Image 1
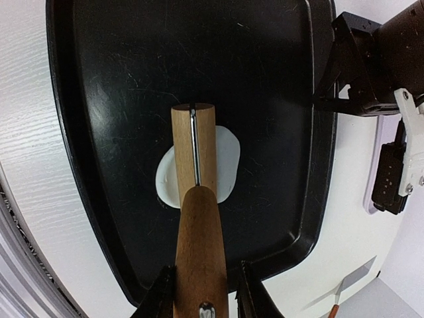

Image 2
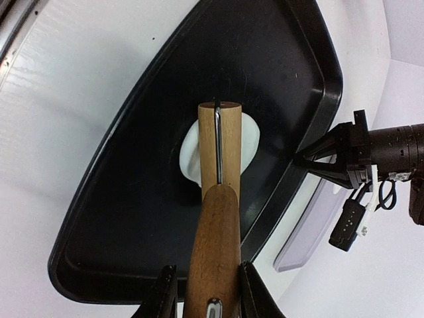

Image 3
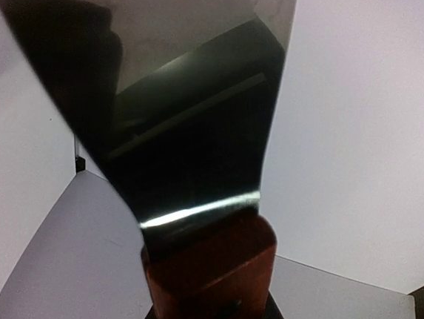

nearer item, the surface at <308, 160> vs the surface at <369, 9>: The surface at <369, 9>
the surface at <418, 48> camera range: 17 centimetres
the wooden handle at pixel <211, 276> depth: 5 centimetres
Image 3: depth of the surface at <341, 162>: 29 centimetres
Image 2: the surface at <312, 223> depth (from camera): 44 centimetres
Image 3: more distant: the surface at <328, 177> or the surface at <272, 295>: The surface at <272, 295>
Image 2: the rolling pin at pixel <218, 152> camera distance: 15 centimetres
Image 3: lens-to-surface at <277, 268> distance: 46 centimetres
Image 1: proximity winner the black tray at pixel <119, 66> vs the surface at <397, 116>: The black tray at pixel <119, 66>
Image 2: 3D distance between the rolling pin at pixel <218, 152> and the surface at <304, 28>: 19 centimetres
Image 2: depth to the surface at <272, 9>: 18 centimetres
